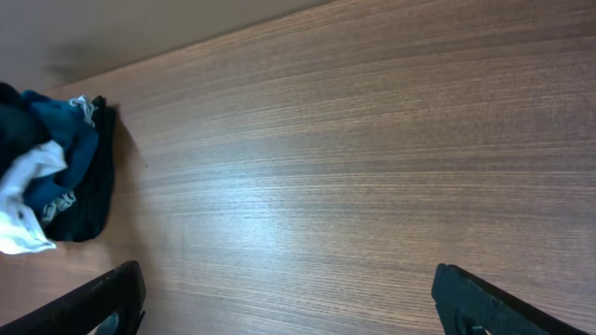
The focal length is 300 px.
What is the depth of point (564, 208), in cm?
25.4
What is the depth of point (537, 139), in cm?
27.2
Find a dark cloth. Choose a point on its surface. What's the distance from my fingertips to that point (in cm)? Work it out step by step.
Where the fingertips would meet: at (294, 277), depth ≈ 9.5 cm
Dark cloth: at (77, 224), depth ≈ 48.6 cm
Forward = object depth − fingertip depth = 48.6 − 9.5 = 39.1 cm
Right of the fingertips ≈ -35.2 cm
Down from the fingertips ≈ 6.0 cm
Straight-line distance = √(forward² + right² + down²) = √(39.1² + (-35.2)² + 6.0²) = 53.0 cm
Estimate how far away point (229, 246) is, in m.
0.39
